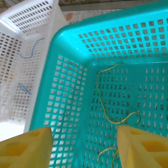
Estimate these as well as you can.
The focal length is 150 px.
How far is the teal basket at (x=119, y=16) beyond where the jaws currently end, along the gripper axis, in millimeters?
About 152 mm.
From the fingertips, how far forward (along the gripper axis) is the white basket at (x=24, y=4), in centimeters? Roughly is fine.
About 35 cm.
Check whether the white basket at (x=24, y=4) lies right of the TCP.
No.
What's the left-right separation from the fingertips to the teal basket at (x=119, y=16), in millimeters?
52 mm right.
